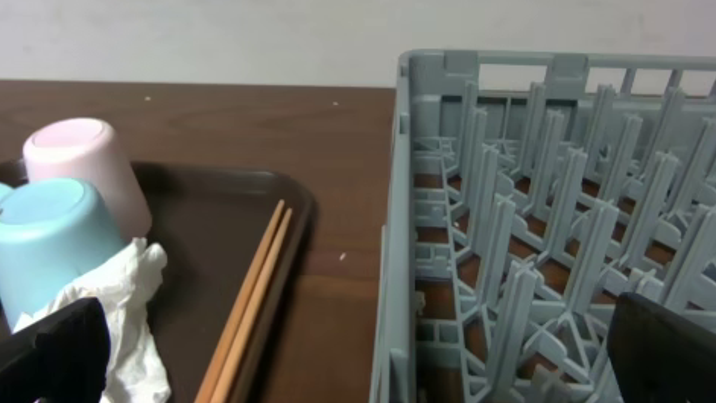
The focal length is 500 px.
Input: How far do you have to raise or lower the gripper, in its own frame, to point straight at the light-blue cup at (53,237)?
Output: 6.7 cm down
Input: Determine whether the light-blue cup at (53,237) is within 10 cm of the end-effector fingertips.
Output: No
